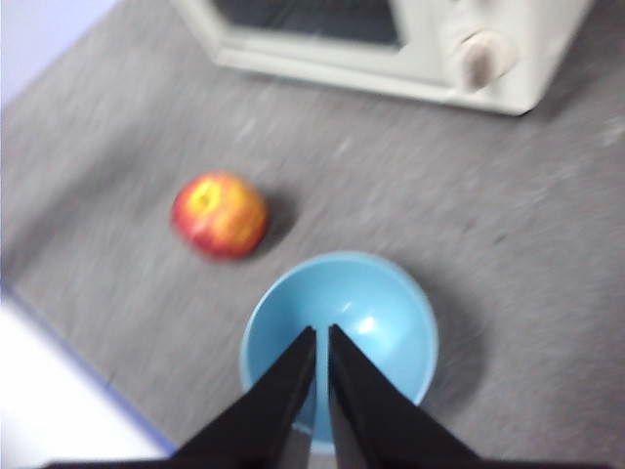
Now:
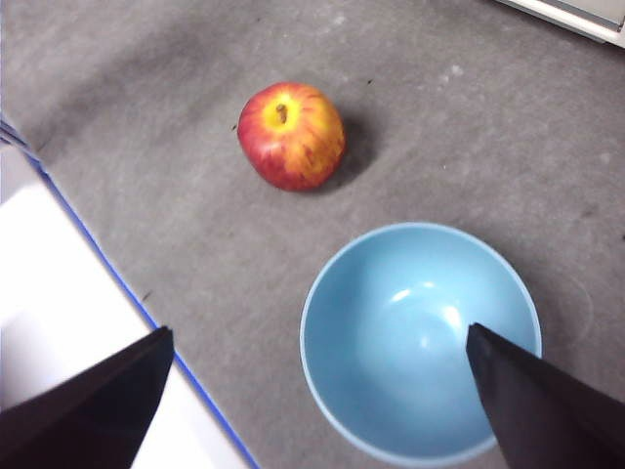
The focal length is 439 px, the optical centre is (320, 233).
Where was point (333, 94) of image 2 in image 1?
[253, 180]
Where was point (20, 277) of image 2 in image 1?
out of view
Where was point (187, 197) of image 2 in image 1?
[139, 287]
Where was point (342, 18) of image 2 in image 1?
[252, 123]
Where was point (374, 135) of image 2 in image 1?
[292, 203]
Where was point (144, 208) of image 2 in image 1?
[101, 305]
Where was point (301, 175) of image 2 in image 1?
[232, 243]
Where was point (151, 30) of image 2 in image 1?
[98, 158]
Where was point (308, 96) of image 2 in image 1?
[228, 179]
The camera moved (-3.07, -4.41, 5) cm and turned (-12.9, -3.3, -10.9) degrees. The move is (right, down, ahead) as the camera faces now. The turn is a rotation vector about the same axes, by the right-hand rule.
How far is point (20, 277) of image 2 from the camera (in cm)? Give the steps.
In image 1: out of view, so can't triangulate
Depth by eye: about 39.0 cm
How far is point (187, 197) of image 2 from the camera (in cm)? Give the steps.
In image 1: (139, 287)
Lens distortion: small
With the camera's turn undone = (139, 287) rotated by (12.9, 3.3, 10.9) degrees = (169, 156)
Shift in y = 156 - 197 = -41 px
Pixels from centre = 156 - 233 = -77 px
Depth = (focal length * move down - pixels from centre * move ahead) / shift = (439 * (-4.41) - (-77) * 5) / (-41) = (-1935.99 - (-385)) / (-41) = -1550.99 / (-41) = 37.8 cm
